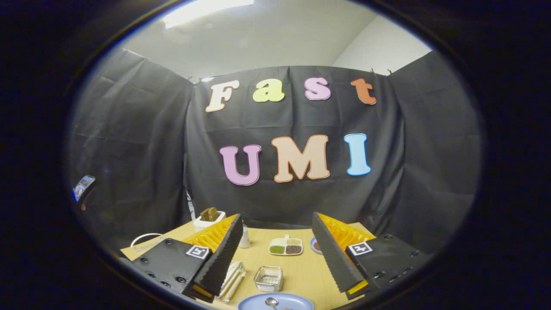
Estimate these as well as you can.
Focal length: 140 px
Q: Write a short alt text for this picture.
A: Fisheye view of a black and yellow gripper over a table of small items, with colourful letters on a black cloth backdrop behind.
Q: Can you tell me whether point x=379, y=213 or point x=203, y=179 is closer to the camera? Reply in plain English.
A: Going with point x=379, y=213.
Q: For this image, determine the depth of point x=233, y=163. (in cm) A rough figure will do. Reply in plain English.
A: Approximately 94 centimetres.
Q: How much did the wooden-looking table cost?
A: The photo can't tell us what the table cost.
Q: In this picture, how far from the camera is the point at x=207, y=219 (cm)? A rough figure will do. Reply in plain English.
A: 57 centimetres.
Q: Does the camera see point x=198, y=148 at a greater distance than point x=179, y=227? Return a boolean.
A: true
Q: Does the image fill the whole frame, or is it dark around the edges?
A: It's dark around the edges, with the view showing inside a rounded, fisheye-like shape.
